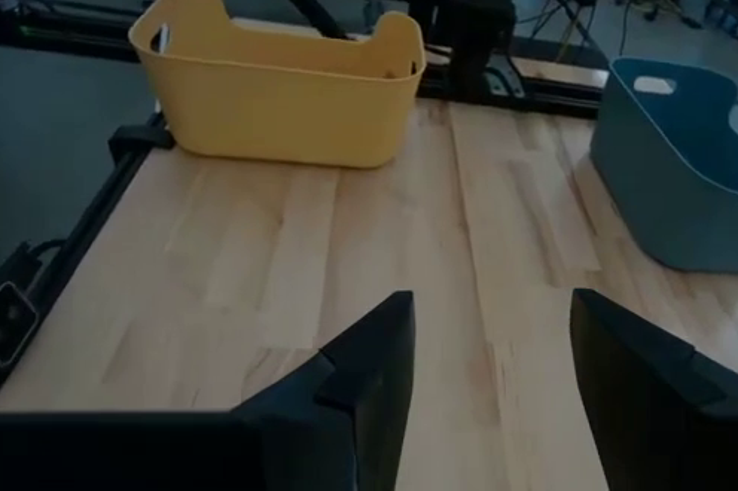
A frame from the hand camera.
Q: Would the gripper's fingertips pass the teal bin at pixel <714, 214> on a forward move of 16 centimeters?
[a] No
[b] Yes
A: a
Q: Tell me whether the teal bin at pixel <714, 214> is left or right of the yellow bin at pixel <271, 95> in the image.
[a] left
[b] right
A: b
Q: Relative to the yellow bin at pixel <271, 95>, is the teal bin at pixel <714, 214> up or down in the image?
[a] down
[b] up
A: a
